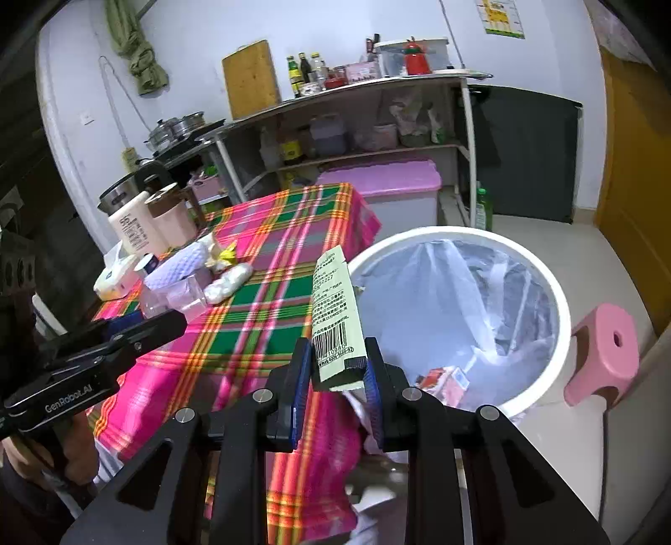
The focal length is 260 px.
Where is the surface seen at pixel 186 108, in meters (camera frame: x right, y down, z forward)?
(-0.943, -1.120, 1.180)

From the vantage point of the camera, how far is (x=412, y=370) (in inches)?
12.81

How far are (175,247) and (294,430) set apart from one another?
22.79 inches

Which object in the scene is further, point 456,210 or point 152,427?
point 456,210

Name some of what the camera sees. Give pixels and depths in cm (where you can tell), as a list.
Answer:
- red-and-white carton [445,384]: 27.7 cm
- pale green wrapper [338,327]: 11.8 cm
- pink stool [604,356]

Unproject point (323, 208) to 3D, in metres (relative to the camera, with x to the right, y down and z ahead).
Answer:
(-0.017, -0.130, 0.440)

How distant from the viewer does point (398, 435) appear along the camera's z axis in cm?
6.5

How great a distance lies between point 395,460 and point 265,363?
0.515ft

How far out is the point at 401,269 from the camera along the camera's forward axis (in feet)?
1.034

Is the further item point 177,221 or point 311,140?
point 311,140

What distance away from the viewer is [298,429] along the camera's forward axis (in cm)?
7.3

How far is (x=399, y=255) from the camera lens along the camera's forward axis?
0.310 metres

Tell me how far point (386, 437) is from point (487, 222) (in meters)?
1.147

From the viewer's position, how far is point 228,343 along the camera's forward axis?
10.22 inches

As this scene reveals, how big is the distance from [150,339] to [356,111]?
1343 mm

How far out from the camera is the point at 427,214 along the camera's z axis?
0.919m

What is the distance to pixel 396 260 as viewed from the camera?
311 mm

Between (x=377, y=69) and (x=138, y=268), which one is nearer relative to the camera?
(x=138, y=268)
